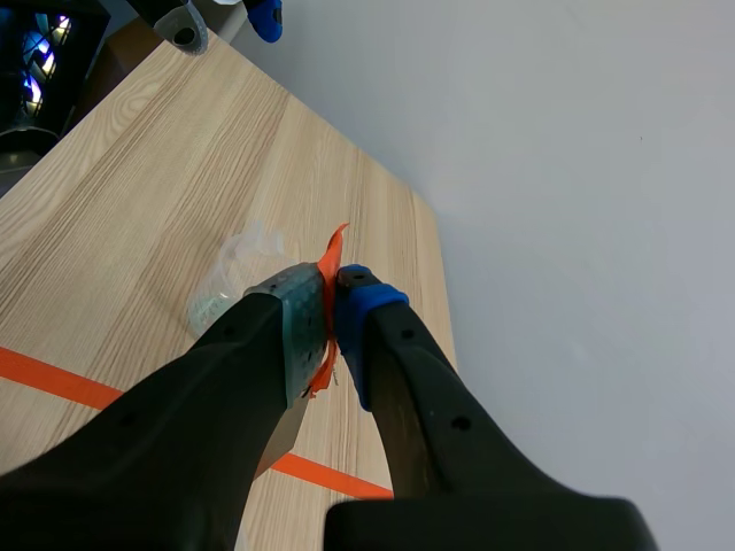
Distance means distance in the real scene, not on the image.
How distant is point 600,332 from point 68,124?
4.646ft

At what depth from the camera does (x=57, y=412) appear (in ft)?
1.044

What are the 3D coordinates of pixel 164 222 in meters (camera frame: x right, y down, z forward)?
(-0.224, -0.054, 0.478)

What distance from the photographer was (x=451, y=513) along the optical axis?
4.3 centimetres

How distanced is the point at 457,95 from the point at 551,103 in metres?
0.179

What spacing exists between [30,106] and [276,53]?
2.178ft

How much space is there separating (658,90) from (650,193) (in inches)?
7.00

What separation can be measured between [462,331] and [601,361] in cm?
30.5

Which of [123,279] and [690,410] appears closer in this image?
[123,279]

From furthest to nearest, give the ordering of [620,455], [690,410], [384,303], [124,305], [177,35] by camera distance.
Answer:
[620,455] → [690,410] → [124,305] → [177,35] → [384,303]

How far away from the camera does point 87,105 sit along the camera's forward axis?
1.138 m

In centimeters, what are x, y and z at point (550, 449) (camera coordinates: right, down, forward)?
(42.2, 42.4, 106.7)

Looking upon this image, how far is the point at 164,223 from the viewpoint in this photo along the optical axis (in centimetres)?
47.7

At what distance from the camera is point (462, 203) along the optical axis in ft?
3.204

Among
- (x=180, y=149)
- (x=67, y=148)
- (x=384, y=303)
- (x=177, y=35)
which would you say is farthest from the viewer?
(x=180, y=149)

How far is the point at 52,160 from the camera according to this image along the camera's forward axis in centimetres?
42.7

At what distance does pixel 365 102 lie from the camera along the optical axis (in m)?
0.970

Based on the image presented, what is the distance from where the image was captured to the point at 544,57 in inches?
31.68

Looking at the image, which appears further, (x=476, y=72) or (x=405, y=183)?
(x=405, y=183)

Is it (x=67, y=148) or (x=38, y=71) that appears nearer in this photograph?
(x=67, y=148)

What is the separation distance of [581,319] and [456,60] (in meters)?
0.586

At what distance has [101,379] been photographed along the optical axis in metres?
0.350

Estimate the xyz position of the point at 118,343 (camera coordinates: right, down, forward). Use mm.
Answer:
(-215, 60, 375)
